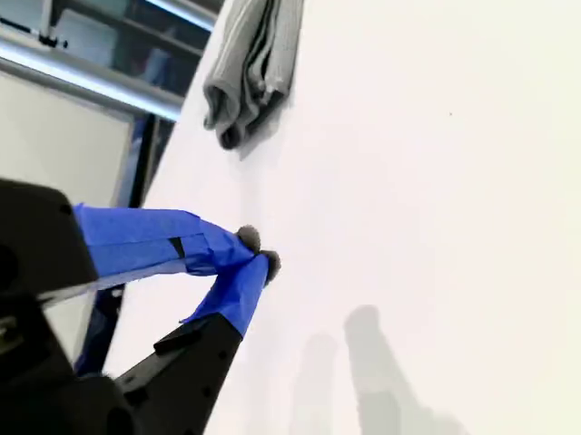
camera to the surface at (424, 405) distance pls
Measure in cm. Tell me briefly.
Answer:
I'd estimate 12.9 centimeters.
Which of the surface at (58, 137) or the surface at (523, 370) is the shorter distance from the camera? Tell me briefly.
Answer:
Pretty sure it's the surface at (523, 370).
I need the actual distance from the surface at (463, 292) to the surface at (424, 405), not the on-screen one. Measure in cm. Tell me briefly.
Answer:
About 3.8 centimeters apart.
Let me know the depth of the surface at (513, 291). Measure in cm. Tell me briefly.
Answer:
Depth: 11.5 centimeters.
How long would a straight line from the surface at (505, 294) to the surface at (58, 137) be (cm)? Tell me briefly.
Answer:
Roughly 126.8 centimeters in a straight line.
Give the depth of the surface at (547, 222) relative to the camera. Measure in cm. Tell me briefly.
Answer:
Estimated at 11.1 centimeters.
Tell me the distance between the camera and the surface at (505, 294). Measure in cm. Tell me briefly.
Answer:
It's 11.6 centimeters away.
